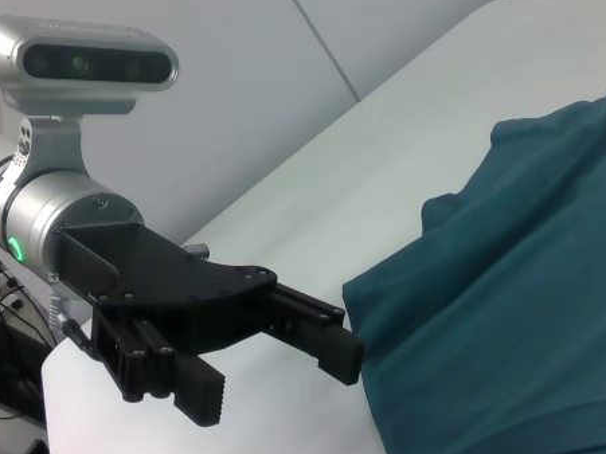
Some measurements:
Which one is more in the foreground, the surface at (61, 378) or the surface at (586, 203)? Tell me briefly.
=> The surface at (586, 203) is closer to the camera.
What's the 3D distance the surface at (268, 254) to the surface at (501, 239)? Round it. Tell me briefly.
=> Around 10 inches.
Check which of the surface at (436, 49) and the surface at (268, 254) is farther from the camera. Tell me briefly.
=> Farther: the surface at (436, 49)
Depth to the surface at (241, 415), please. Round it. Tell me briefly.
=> Maybe 20 inches.
